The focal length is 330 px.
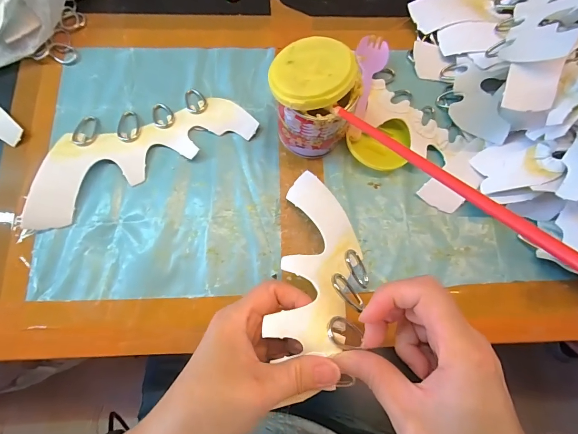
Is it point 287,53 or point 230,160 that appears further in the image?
point 230,160

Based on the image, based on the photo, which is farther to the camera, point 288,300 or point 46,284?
point 46,284

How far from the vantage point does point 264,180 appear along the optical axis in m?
0.307

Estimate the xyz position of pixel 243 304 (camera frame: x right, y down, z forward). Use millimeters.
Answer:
(-30, 57, 218)

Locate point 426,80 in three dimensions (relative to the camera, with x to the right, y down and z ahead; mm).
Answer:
(139, -137, 334)

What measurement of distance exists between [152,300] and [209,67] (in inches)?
9.10

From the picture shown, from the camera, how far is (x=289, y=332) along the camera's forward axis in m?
0.210

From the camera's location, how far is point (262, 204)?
0.301 metres

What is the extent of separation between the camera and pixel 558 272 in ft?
0.944

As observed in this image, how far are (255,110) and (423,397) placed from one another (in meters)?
0.267

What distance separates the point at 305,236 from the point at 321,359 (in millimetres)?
114

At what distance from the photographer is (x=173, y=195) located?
302 mm

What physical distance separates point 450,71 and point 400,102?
0.068m

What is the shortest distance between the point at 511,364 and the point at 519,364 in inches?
0.81

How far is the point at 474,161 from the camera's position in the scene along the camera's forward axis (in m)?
0.303

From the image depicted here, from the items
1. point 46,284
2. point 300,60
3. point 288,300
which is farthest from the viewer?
point 46,284

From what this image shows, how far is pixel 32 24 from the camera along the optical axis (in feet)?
1.031

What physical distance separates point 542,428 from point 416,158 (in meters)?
1.227

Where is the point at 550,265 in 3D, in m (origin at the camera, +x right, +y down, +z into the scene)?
(0.229, 0.043, 0.290)

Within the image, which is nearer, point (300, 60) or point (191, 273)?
point (300, 60)

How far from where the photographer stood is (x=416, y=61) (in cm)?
33.7

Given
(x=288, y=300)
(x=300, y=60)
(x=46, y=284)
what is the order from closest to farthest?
(x=288, y=300)
(x=300, y=60)
(x=46, y=284)

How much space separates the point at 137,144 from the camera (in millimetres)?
308
